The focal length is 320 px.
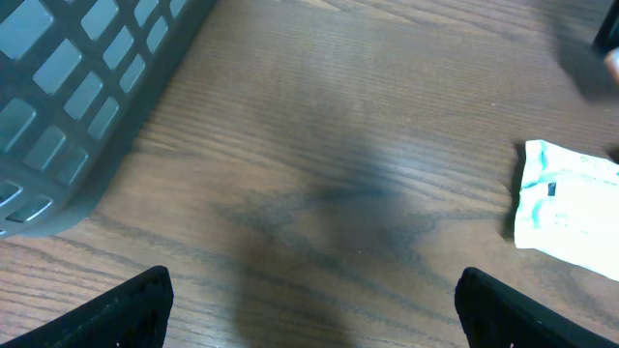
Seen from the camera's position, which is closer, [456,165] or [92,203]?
[92,203]

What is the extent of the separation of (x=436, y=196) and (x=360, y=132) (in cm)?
7.7

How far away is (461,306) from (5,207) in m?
0.20

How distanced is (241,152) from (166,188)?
2.38 inches

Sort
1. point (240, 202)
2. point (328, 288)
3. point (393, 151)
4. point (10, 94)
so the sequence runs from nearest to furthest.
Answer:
point (10, 94) < point (328, 288) < point (240, 202) < point (393, 151)

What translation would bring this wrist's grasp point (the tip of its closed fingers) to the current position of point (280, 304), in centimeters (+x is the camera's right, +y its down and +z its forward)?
(-1.9, 5.1, 10.8)

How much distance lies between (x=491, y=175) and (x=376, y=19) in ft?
0.59

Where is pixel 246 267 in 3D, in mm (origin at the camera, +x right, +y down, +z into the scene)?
(-44, 62, 211)

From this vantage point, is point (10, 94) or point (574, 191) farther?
point (574, 191)

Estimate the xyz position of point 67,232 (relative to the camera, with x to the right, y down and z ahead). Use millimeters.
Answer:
(-170, 40, 216)

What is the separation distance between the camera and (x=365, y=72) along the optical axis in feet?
0.91

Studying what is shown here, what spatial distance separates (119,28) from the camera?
176 mm

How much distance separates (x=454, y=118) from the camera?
26.3cm

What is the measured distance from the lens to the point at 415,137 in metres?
0.26

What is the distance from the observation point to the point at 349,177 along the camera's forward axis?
9.40 inches

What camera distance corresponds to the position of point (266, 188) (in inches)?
9.17

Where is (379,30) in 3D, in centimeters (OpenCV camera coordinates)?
(6.5, -13.8, 29.9)

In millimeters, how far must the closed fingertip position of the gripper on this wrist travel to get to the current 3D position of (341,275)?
123

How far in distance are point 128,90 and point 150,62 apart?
0.03 metres

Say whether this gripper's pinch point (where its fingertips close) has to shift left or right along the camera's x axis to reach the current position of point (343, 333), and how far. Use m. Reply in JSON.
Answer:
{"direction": "right", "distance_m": 0.021}

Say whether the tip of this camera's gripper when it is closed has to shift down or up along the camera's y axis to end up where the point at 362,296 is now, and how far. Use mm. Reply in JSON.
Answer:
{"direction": "down", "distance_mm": 47}

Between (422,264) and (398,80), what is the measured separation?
15.7 centimetres

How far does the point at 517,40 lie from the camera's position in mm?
301

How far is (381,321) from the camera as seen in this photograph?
202mm

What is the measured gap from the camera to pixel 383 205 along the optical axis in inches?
9.11

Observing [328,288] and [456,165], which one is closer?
[328,288]

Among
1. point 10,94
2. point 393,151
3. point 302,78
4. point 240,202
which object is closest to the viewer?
point 10,94
